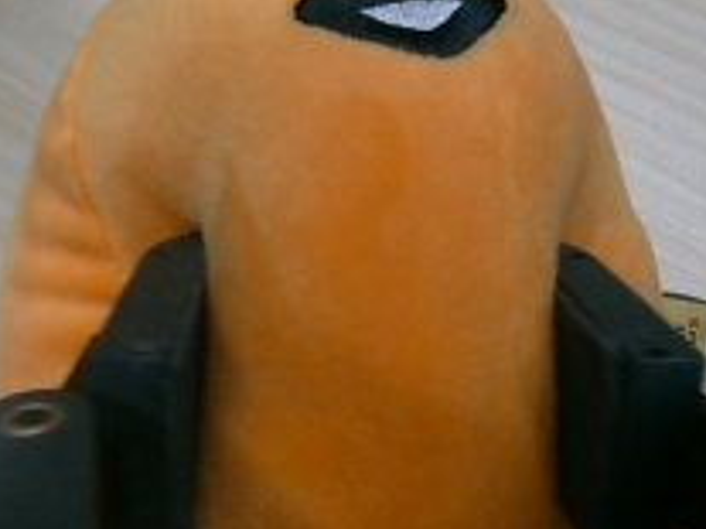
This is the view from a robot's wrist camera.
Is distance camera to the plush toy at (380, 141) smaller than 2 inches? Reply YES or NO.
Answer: NO
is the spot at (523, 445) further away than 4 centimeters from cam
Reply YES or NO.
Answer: YES
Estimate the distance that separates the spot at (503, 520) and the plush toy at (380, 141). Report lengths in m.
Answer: roughly 0.044 meters
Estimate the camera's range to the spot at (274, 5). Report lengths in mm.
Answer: Approximately 88 millimeters.
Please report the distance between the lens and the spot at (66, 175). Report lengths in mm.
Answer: Somewhere near 116 millimeters.
